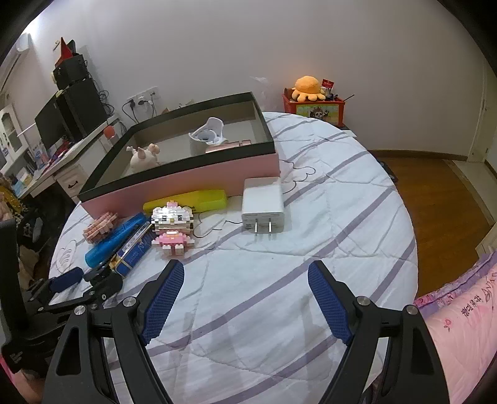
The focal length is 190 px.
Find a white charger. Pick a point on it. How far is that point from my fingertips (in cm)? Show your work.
Where the fingertips would meet: pixel (246, 266), depth ≈ 12.9 cm
White charger: pixel (263, 197), depth ≈ 18.1 cm
Forward = object depth - fingertip depth = 18.1 - 12.9 = 5.2 cm
Right of the fingertips ≈ 1.6 cm
Down from the fingertips ≈ -5.2 cm
Total distance = √(forward² + right² + down²) = √(5.2² + 1.6² + (-5.2)²) = 7.5 cm
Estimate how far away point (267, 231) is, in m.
0.18
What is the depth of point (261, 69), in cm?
89.2
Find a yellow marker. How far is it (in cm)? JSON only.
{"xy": [206, 199], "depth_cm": 20.0}
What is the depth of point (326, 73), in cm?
87.2
